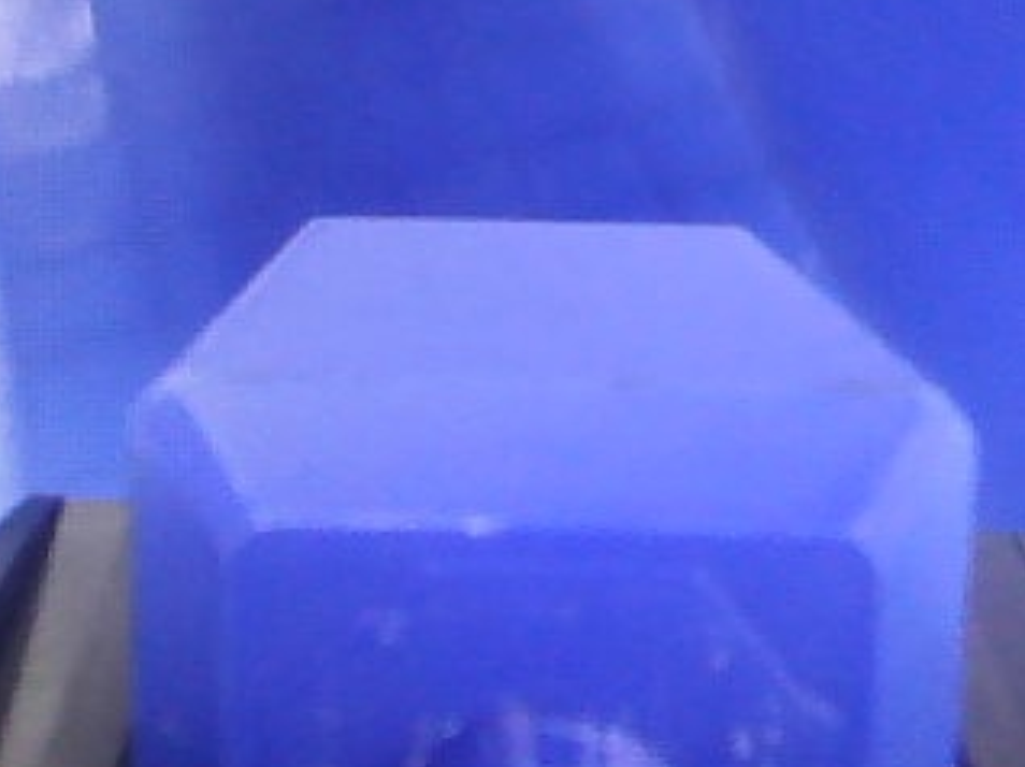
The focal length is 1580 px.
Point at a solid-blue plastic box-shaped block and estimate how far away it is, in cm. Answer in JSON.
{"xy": [552, 530], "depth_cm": 7.5}
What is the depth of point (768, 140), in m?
0.390
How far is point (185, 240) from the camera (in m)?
0.383
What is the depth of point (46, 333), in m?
0.368
